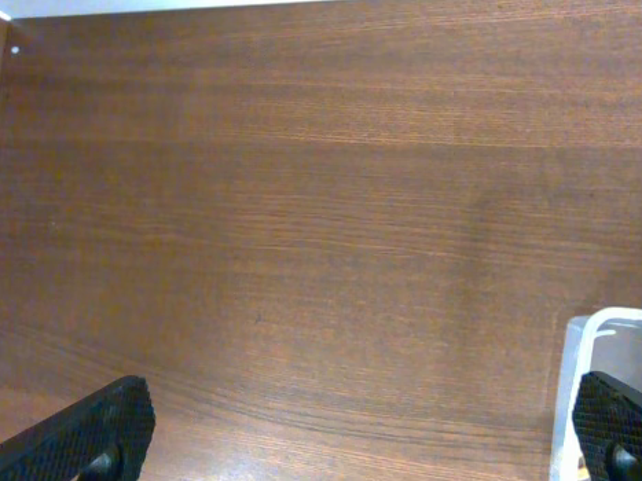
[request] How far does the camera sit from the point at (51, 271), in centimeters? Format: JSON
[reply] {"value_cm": 52.1}
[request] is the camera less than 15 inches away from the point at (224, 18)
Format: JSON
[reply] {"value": false}
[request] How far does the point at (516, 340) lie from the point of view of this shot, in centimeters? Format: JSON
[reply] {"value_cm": 36.4}
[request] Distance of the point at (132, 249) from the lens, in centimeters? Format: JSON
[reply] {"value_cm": 49.2}
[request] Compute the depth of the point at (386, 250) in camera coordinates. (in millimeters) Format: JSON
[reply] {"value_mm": 407}
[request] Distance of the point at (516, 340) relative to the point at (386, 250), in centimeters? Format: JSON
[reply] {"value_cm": 13.6}
